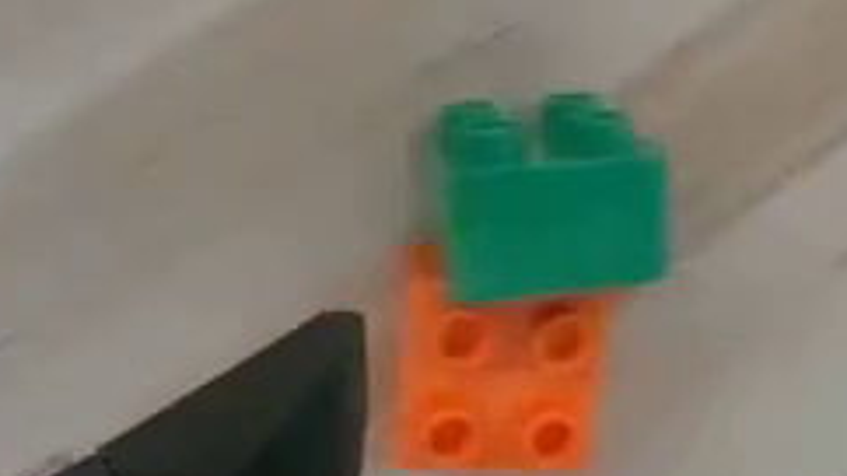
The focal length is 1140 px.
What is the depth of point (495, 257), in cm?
15.9
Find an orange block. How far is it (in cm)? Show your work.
Location: (502, 362)
Endpoints: (399, 355), (601, 372)
Span in pixels = sqrt((601 - 399)^2 + (372 - 355)^2) = 203 px
True span ≈ 3.1 cm
Distance = focal length * true span / span in pixels = 1140 * 3.1 / 203 = 17.4 cm
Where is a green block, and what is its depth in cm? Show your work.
Location: (558, 194)
Endpoints: (437, 205), (667, 188)
Span in pixels = sqrt((667 - 437)^2 + (205 - 188)^2) = 231 px
True span ≈ 3.2 cm
Distance = focal length * true span / span in pixels = 1140 * 3.2 / 231 = 15.8 cm
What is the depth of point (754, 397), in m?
0.21
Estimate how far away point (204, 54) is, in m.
0.17
